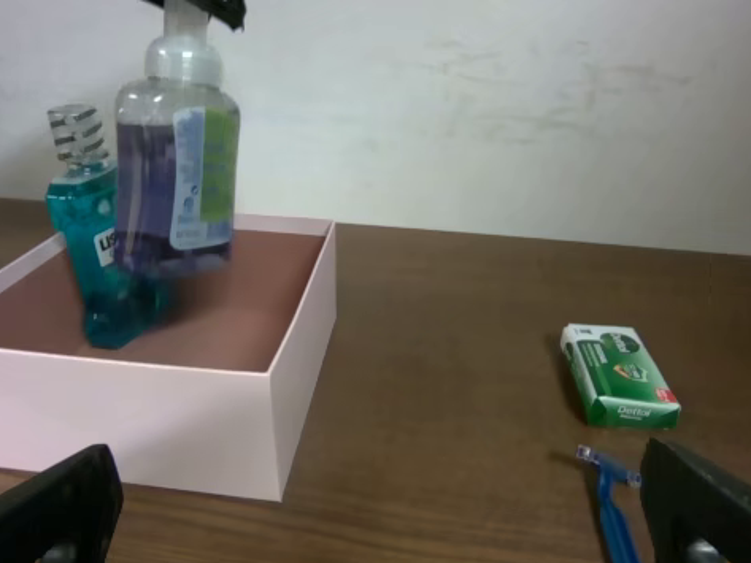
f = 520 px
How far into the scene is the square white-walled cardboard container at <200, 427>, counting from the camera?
Seen from the camera, the square white-walled cardboard container lies at a depth of 25.9 cm.
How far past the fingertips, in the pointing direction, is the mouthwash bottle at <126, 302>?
Ignoring sideways offset, the mouthwash bottle at <126, 302> is ahead of the fingertips along the gripper's axis by 27.1 cm.
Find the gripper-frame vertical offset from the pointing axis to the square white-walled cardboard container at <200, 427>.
In the gripper's own frame, the vertical correction needed to align with the square white-walled cardboard container at <200, 427> is 10.3 cm down.
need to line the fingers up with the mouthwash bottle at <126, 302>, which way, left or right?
Horizontally, the mouthwash bottle at <126, 302> is offset from the gripper to the left.
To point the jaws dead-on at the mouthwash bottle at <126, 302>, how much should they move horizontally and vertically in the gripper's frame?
The alignment correction needed for the mouthwash bottle at <126, 302> in the end effector's frame is 18.2 cm left and 10.1 cm down.
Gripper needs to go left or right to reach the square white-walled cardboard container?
The square white-walled cardboard container lies to the gripper's left.
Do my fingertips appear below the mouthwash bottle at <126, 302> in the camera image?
Yes.
